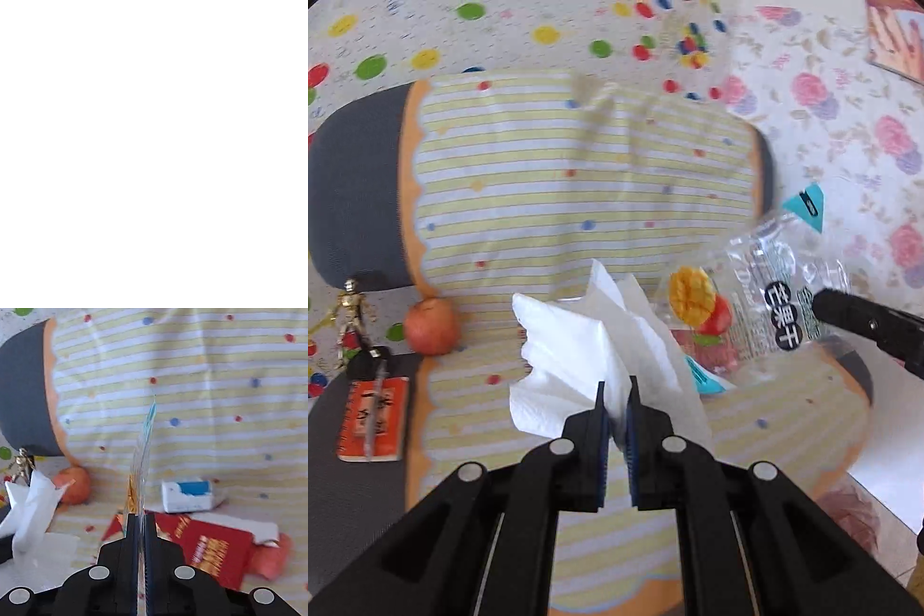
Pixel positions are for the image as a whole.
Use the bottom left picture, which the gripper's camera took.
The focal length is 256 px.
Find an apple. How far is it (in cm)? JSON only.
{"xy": [76, 485], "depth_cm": 46.7}
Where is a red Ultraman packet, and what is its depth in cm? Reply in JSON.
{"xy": [213, 550], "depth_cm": 27.5}
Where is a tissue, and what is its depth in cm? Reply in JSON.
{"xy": [30, 507], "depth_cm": 18.8}
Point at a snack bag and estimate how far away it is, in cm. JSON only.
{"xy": [143, 463], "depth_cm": 15.2}
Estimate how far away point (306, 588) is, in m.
0.223
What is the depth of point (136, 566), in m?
0.087
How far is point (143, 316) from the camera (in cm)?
34.9
